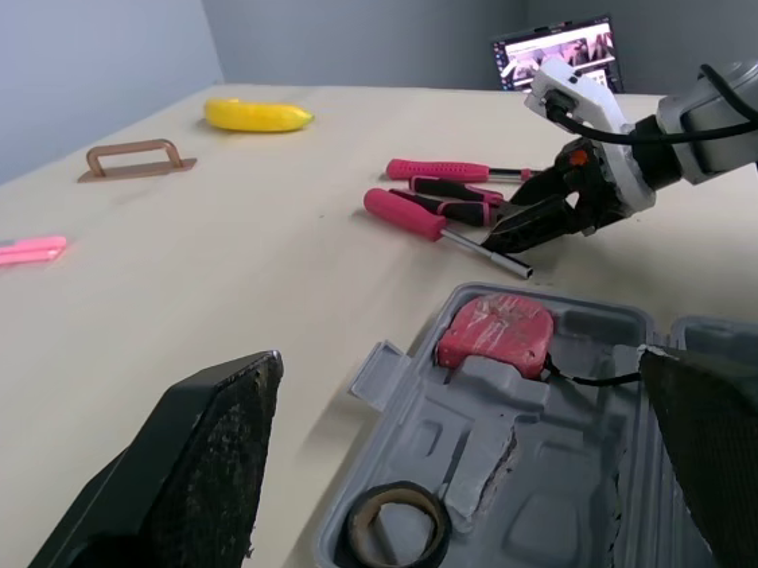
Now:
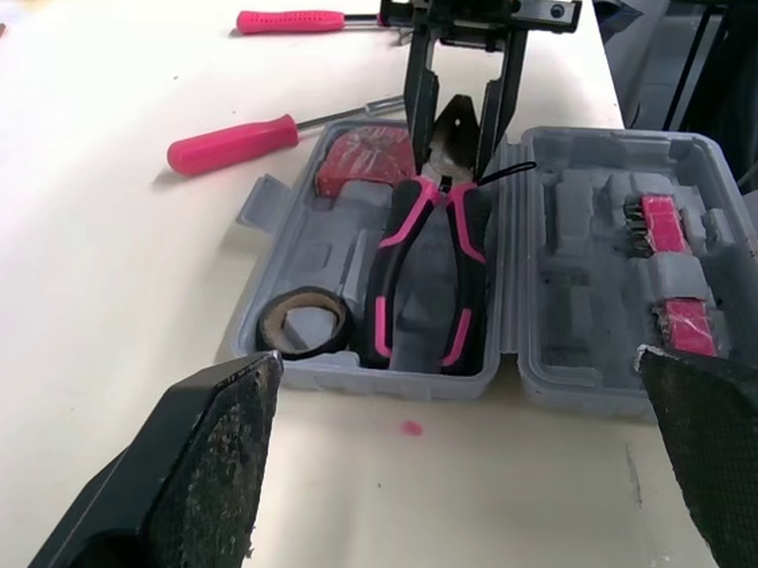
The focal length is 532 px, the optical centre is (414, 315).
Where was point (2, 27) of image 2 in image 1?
[194, 161]
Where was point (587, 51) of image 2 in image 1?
[751, 224]
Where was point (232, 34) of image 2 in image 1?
[381, 178]
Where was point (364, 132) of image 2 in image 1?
[494, 301]
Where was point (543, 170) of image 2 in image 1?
hidden
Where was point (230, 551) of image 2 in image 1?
on the gripper
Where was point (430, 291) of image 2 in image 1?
[546, 511]
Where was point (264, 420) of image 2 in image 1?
on the gripper
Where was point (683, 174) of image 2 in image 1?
out of view
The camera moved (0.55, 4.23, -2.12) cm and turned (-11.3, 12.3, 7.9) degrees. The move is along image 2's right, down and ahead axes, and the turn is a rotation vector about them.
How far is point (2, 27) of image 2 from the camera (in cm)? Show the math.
Same point in image 1: (194, 161)
Lens distortion: too large to triangulate
Depth by eye ~ 52.2 cm
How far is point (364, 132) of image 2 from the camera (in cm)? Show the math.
Same point in image 1: (494, 301)
Lens distortion: small
Without the rotation = (494, 301) rotated by (11.3, -12.3, -7.9) degrees = (370, 191)
Shift in y = 191 - 132 = 59 px
Pixels from centre = 191 - 315 = -124 px
Depth = (focal length * move down - pixels from centre * move ahead) / shift = (532 * 4.23 - (-124) * (-2.12)) / 59 = (2250.36 - 262.88) / 59 = 1987.48 / 59 = 33.7 cm
